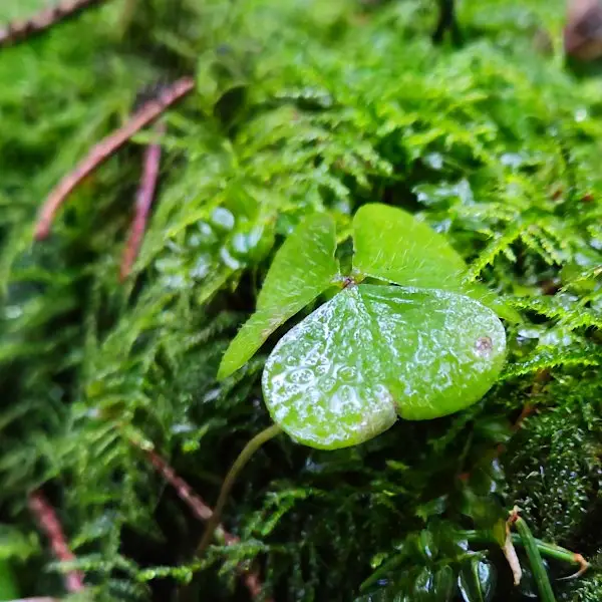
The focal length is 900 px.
- Measure longest side of the heart-shaped leaflet at 380,362. No need to be exact.
- 2 cm.
